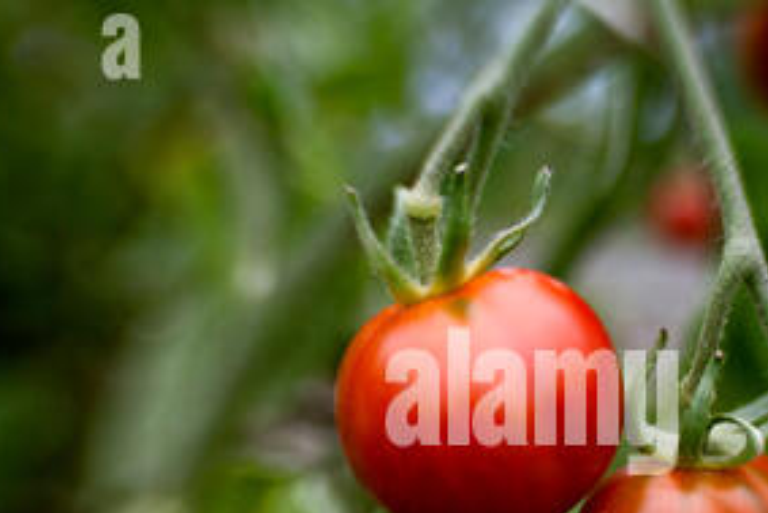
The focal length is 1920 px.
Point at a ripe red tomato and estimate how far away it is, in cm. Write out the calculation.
Pixel: (478, 468)
Endpoints: (386, 506), (584, 302)
Size in pixels = √((584 − 386)² + (506 − 302)²) = 284 px
Actual size ≈ 3.8 cm
Depth = focal length × actual size / size in pixels = 1920 × 3.8 / 284 = 25.7 cm
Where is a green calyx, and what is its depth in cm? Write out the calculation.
Pixel: (438, 234)
Endpoints: (367, 259), (546, 199)
Size in pixels = √((546 − 367)² + (259 − 199)²) = 189 px
Actual size ≈ 2.6 cm
Depth = focal length × actual size / size in pixels = 1920 × 2.6 / 189 = 26.4 cm
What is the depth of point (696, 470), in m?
0.277
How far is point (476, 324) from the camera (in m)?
0.255
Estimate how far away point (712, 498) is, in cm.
27.3
